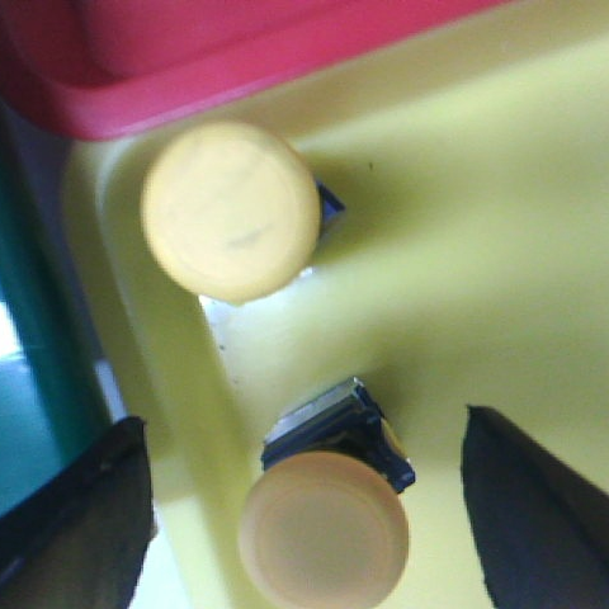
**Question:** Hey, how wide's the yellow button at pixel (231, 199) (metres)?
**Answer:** 0.038

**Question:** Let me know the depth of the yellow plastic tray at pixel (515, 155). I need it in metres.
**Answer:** 0.199

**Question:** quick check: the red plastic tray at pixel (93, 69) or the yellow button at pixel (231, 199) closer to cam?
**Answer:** yellow button

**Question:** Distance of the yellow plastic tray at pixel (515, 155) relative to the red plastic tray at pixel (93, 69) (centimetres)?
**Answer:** 13.7

